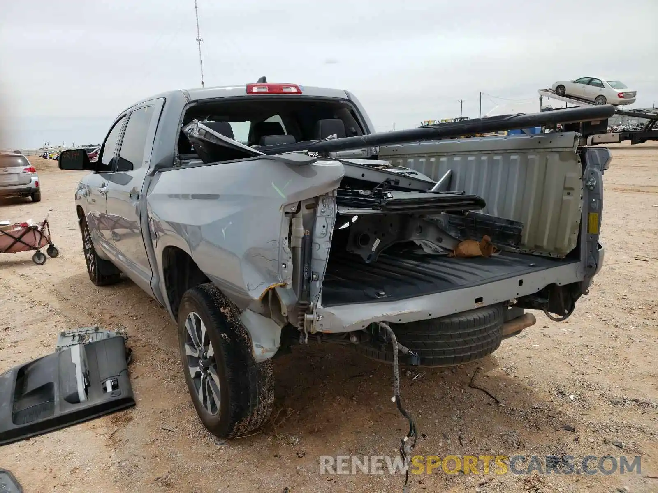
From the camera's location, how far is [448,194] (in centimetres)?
313

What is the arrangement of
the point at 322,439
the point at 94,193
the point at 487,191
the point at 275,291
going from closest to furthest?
the point at 275,291, the point at 322,439, the point at 487,191, the point at 94,193

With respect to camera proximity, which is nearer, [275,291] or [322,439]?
[275,291]

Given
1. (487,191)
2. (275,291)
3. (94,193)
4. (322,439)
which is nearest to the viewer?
(275,291)

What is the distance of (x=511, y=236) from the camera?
326cm

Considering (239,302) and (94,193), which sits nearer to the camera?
(239,302)

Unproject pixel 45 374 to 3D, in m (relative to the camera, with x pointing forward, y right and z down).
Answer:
(3.32, -1.90, 0.86)

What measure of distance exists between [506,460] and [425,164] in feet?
7.09

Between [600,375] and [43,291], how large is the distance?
5926 mm

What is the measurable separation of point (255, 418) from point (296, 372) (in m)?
0.99

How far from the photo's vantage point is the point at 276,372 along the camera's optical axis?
3.61 metres

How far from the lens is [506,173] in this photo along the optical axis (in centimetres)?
322

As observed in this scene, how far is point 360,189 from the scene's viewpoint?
3.35m

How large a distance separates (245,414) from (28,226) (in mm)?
6036

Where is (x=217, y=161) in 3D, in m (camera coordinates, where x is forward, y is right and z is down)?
(2.85, -0.64, -0.49)

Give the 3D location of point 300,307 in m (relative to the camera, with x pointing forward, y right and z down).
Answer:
(2.25, -0.13, 0.28)

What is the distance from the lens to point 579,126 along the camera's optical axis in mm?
2791

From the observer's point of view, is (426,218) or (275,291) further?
(426,218)

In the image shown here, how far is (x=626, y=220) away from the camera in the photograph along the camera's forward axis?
27.5 feet

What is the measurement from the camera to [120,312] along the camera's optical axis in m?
5.05

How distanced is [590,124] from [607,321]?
2.28 meters

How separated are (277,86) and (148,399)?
2521 millimetres

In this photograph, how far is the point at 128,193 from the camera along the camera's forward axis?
3668 mm
